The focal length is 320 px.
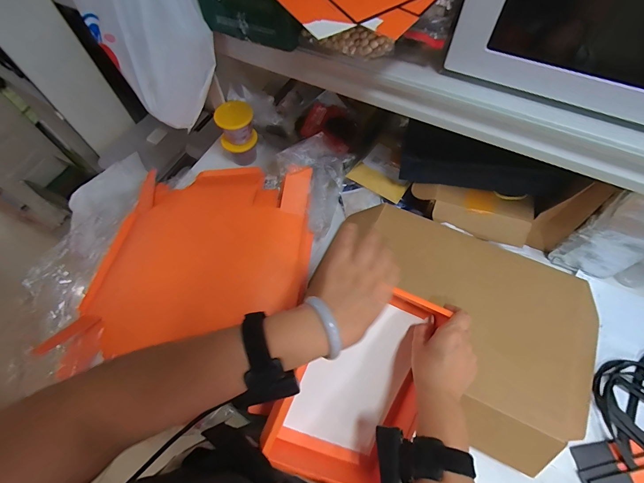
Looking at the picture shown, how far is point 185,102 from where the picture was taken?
1.850 ft

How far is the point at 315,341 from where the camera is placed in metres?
0.317

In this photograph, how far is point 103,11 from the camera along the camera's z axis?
0.521 metres

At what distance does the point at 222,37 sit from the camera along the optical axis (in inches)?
21.03

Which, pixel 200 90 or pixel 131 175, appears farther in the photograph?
pixel 131 175

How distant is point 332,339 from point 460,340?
6.57 inches

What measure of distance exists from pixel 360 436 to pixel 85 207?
1.423 metres

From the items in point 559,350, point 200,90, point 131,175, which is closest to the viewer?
point 559,350

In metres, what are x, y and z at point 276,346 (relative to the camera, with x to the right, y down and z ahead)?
(-0.043, 0.099, 0.305)

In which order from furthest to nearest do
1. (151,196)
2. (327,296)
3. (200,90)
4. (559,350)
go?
(151,196) > (200,90) > (559,350) > (327,296)

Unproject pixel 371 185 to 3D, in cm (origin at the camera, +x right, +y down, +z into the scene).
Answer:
(10.5, -11.9, 69.2)

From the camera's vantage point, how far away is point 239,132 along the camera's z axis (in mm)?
698

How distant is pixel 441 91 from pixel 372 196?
245 mm

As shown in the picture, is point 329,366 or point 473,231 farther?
point 473,231

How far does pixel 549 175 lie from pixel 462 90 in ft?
0.732

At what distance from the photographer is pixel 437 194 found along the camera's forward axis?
0.612 m

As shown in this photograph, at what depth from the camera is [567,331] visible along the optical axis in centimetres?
49.0

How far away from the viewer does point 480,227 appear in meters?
0.598

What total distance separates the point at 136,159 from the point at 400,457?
141.2cm

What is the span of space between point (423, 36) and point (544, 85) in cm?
17.6

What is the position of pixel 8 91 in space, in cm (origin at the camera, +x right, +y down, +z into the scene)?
(-158.5, -75.9, 163.9)

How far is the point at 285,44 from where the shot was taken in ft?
1.614
